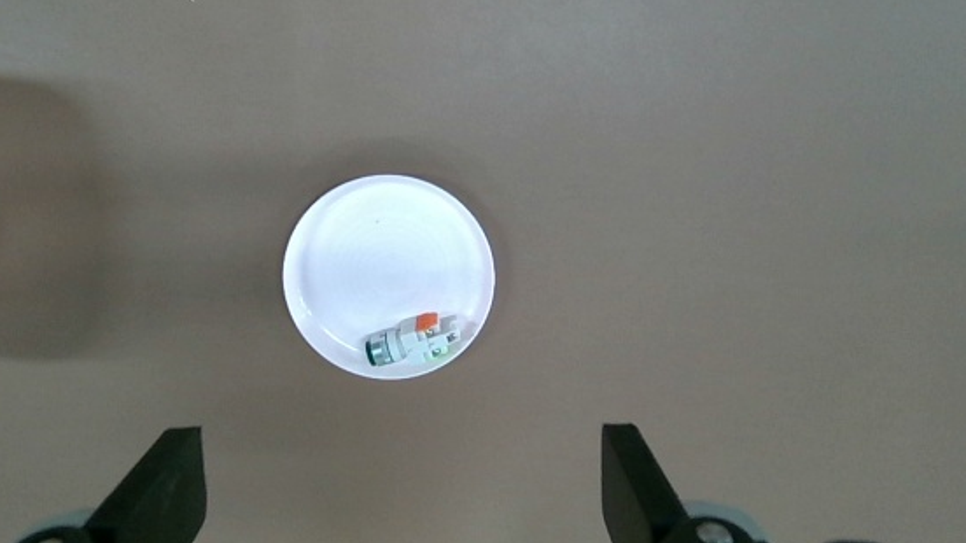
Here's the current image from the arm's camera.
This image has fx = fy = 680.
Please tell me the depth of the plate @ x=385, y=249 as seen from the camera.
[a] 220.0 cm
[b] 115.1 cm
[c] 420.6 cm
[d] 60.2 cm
d
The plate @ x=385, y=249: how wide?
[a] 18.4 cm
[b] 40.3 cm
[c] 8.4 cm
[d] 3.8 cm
a
